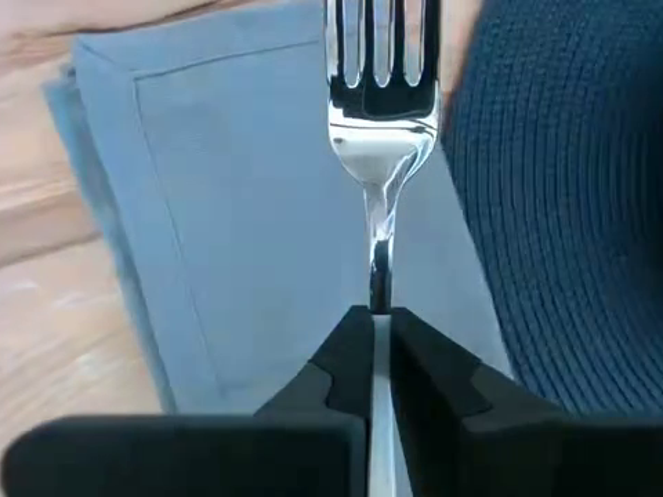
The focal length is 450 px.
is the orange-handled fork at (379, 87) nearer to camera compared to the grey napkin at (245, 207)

Yes.

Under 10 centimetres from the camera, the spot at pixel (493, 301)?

No.

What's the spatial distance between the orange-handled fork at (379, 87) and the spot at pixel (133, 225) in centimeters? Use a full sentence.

A string stretched from the orange-handled fork at (379, 87) to the spot at pixel (133, 225) would measure 10.2 centimetres.

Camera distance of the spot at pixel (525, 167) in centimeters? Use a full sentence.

The camera's distance to the spot at pixel (525, 167) comes out to 18.0 centimetres.

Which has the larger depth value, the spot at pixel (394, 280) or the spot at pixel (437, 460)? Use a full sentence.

Looking at the spot at pixel (394, 280) and the spot at pixel (437, 460), the one further back is the spot at pixel (394, 280).

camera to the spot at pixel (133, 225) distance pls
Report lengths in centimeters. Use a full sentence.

Looking through the camera, the spot at pixel (133, 225) is about 15.7 centimetres away.

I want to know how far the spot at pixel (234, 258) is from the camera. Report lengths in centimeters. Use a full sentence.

The camera sees the spot at pixel (234, 258) at a depth of 16.2 centimetres.

